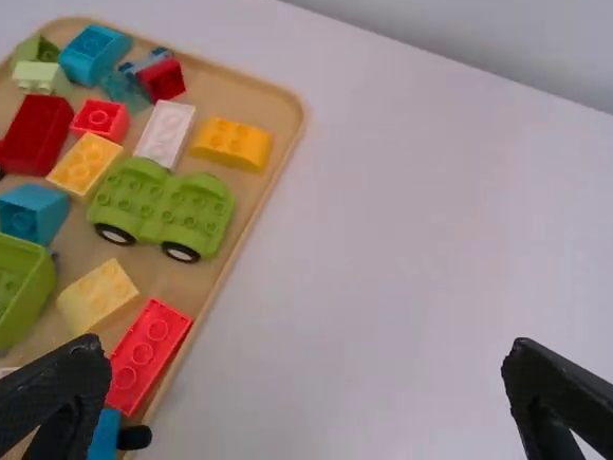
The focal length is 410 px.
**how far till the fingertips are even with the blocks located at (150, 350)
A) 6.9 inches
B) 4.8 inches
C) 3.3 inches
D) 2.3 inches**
B

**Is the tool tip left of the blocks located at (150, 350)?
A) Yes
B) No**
B

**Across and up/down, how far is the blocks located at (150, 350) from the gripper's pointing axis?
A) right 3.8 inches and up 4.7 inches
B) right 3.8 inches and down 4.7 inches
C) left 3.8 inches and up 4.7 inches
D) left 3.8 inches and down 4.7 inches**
D

